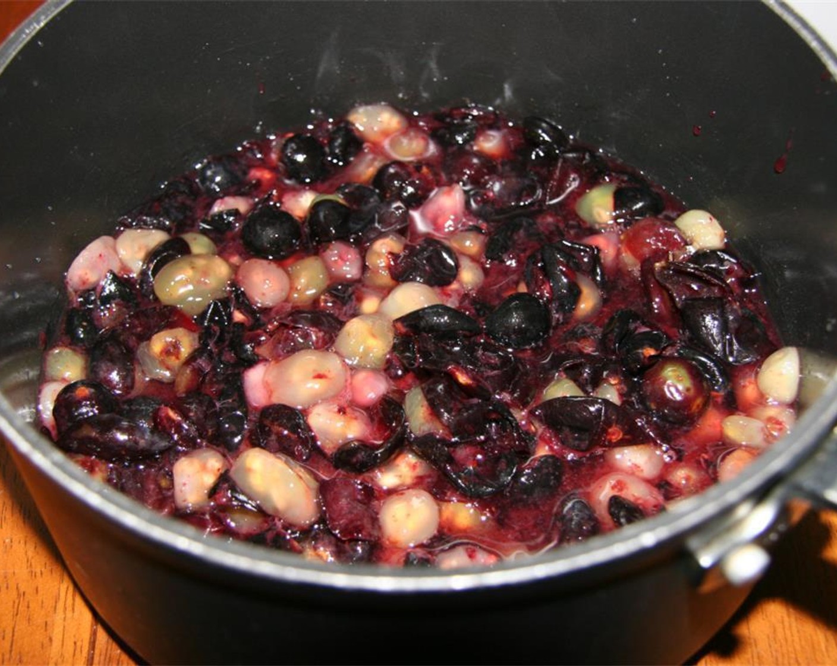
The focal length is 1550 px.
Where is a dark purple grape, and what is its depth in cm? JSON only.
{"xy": [113, 439], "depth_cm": 33.2}
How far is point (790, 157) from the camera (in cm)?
34.9
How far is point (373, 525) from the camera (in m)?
0.32
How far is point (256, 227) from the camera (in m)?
0.37
